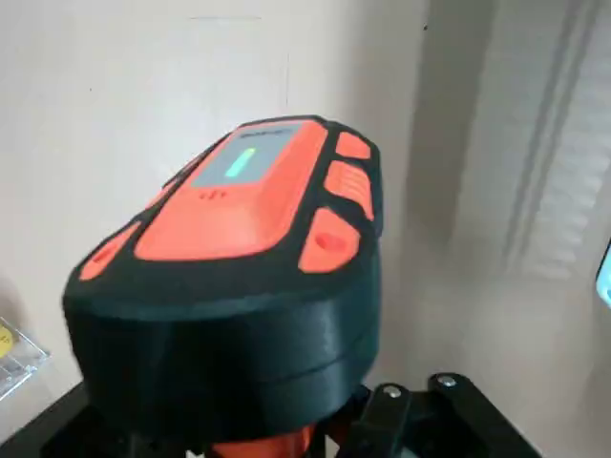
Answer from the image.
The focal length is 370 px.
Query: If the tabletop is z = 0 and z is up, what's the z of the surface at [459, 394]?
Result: 276 millimetres.
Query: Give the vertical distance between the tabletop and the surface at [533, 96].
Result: 0 millimetres.
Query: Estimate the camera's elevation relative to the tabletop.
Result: 348 millimetres.
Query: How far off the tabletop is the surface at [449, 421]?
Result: 281 millimetres.
